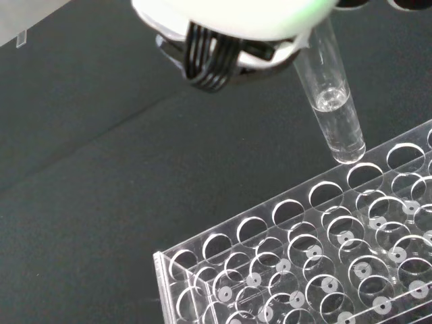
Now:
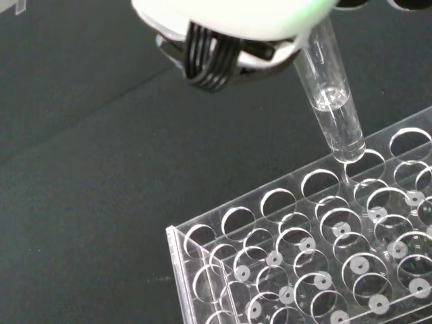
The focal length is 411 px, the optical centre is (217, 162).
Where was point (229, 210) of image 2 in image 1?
[209, 236]
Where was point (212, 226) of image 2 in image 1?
[194, 251]
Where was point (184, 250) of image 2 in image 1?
[169, 274]
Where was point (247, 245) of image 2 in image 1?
[228, 268]
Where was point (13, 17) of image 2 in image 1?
[13, 50]
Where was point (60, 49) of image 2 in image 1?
[57, 82]
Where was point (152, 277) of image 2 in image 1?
[143, 299]
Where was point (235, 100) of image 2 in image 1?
[219, 131]
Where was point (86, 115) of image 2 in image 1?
[81, 145]
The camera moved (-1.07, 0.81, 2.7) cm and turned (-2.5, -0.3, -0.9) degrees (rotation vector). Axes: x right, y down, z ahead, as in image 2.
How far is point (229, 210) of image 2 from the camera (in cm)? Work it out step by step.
Match in image 1: (209, 236)
Lens distortion: small
With the camera's turn undone = (209, 236) rotated by (2.5, 0.3, 0.9) degrees = (210, 217)
Shift in x = 210 − 229 = -19 px
Pixels from centre = 210 − 217 = -7 px
Depth = (focal length × move right − pixels from centre × move ahead) ÷ shift = (411 × (-1.07) − (-7) × 2.7) ÷ (-19) = (-439.77 − (-18.9)) ÷ (-19) = -420.87 ÷ (-19) = 22.2 cm
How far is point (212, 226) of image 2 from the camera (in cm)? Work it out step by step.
Match in image 1: (194, 251)
Lens distortion: small
With the camera's turn undone = (194, 251) rotated by (2.5, 0.3, 0.9) degrees = (195, 232)
Shift in x = 195 − 212 = -17 px
Pixels from centre = 195 − 217 = -22 px
Depth = (focal length × move right − pixels from centre × move ahead) ÷ shift = (411 × (-1.07) − (-22) × 2.7) ÷ (-17) = (-439.77 − (-59.4)) ÷ (-17) = -380.37 ÷ (-17) = 22.4 cm
